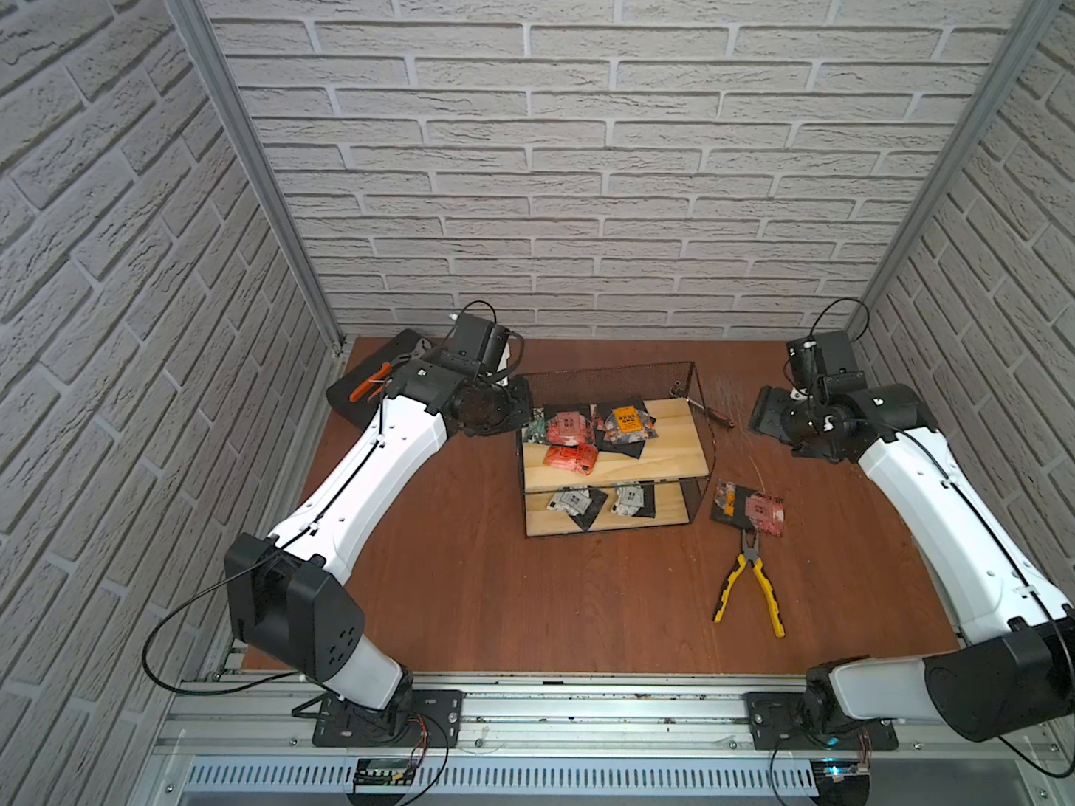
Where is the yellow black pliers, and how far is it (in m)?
(749, 539), 0.923 m
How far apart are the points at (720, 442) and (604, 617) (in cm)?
40.8
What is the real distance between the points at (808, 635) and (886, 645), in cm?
11.8
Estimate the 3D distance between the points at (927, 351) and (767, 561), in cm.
49.8
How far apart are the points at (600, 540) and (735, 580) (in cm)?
22.9
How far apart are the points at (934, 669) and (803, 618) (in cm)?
40.8
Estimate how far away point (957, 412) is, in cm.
91.7
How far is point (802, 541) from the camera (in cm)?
94.2
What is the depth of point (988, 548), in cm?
43.9
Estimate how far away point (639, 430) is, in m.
0.859
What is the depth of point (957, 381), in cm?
91.3
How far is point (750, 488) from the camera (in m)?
0.992
